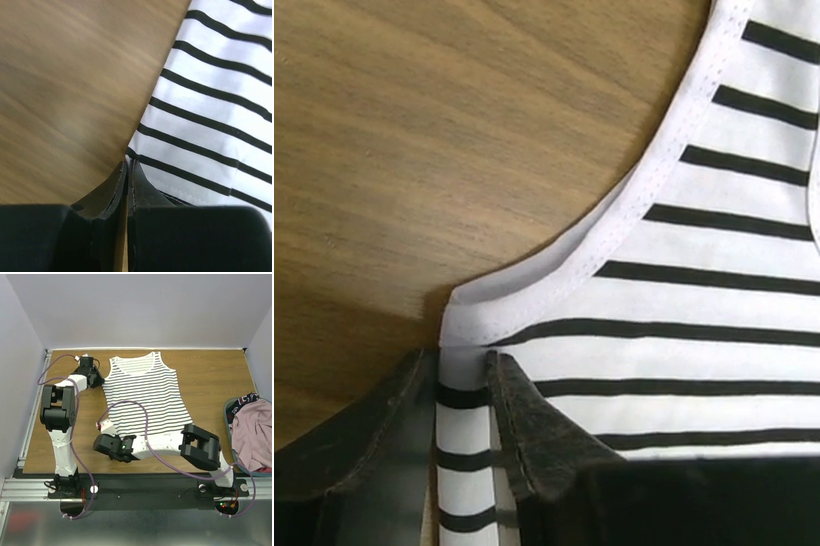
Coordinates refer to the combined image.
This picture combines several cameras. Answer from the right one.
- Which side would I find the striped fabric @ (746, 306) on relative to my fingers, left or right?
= right
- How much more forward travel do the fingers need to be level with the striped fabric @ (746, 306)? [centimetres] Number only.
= 3.5
